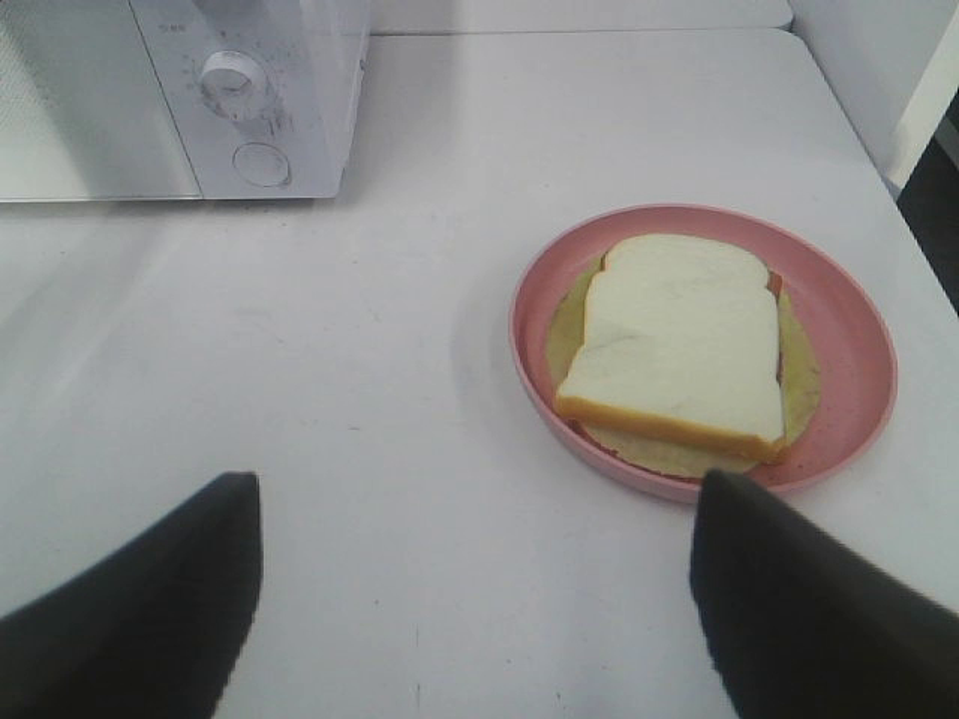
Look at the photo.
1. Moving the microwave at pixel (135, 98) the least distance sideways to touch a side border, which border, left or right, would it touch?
left
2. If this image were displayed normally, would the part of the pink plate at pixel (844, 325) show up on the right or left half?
right
